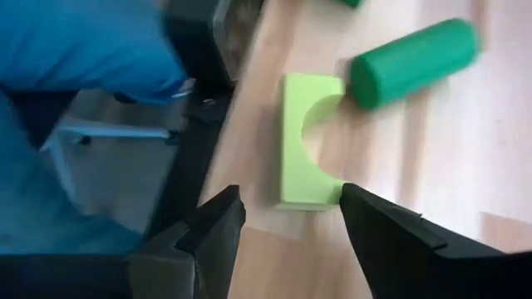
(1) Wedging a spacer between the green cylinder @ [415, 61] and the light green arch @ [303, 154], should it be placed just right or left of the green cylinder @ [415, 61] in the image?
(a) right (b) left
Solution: (b) left
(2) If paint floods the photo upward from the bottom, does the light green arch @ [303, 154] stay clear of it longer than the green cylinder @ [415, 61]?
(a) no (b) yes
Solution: (a) no
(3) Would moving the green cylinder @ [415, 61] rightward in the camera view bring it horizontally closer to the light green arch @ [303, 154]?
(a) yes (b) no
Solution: (b) no
